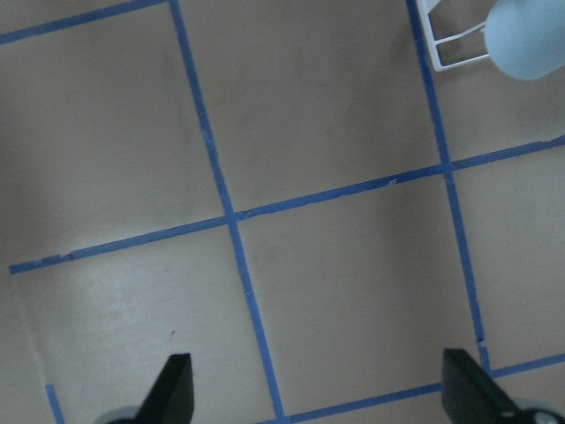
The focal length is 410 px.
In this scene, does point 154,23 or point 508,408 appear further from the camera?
point 154,23

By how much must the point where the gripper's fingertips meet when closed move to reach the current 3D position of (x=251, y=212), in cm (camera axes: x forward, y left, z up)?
(28.1, 4.7, 5.7)

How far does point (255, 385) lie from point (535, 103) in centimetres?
42.9

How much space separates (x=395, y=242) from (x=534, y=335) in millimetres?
190

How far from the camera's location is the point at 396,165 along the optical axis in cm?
43.7

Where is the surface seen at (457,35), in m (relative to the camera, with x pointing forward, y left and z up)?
(0.421, -0.178, 0.181)

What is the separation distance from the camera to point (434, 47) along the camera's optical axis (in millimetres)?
419

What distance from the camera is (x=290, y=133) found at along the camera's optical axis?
17.04 inches

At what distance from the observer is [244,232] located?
443mm

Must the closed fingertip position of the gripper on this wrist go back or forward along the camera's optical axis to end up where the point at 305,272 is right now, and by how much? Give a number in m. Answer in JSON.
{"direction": "forward", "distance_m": 0.288}

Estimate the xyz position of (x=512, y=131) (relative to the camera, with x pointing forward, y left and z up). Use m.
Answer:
(0.434, -0.242, 0.086)

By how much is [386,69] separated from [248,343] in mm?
329

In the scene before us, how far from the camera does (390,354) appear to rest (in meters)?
0.458

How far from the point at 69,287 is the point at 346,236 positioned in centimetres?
30.7

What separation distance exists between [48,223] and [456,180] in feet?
1.442

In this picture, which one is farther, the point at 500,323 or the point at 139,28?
the point at 500,323

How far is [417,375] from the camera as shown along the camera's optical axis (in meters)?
0.460

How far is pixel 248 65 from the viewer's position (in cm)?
42.5

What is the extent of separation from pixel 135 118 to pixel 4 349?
0.295 meters

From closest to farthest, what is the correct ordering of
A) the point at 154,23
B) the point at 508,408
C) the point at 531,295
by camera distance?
the point at 508,408 → the point at 154,23 → the point at 531,295

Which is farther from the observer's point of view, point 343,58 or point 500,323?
point 500,323

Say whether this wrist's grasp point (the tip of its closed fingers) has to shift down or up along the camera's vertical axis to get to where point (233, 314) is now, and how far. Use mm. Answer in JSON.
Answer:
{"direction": "down", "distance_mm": 54}

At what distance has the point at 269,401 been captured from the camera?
0.462m

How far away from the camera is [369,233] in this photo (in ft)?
1.457

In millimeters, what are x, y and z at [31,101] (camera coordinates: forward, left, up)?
(427, 264, 116)

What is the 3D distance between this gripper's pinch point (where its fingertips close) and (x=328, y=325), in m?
0.304

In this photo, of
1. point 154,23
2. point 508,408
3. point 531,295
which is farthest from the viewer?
point 531,295
